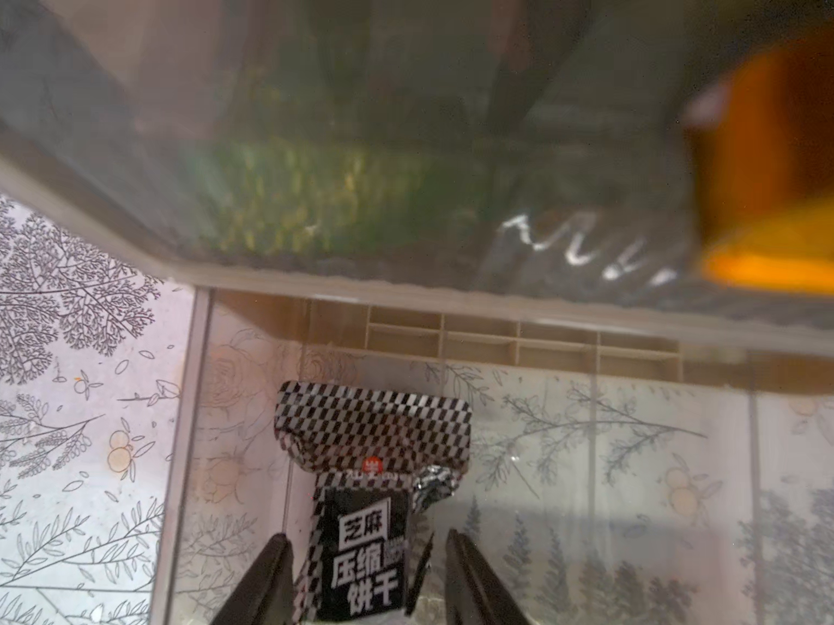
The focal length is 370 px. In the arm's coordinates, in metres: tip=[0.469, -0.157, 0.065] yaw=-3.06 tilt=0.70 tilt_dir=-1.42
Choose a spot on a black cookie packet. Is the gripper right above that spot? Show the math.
Black cookie packet: pixel (361, 561)
Going straight down, the gripper lands at: (376, 533)
Gap right in the image ≈ -0.005 m
Gap up in the image ≈ -0.008 m
Image right, in the arm's axes = (cos(yaw), sin(yaw)) = (cos(-3.06), sin(-3.06)) = (-0.997, -0.082)
Image up, in the arm's axes = (-sin(yaw), cos(yaw)) = (0.082, -0.997)
Move = gap right * image right + gap up * image up = -0.005 * (-0.997, -0.082) + (-0.008) * (0.082, -0.997) = (0.004, 0.008) m
Target = tip + move = (0.469, -0.157) + (0.004, 0.008) = (0.473, -0.149) m
Distance to move = sqrt(0.004^2 + 0.008^2) = 0.009 m
Lined up (within 0.02 m)? 0.009 < 0.02, so yes
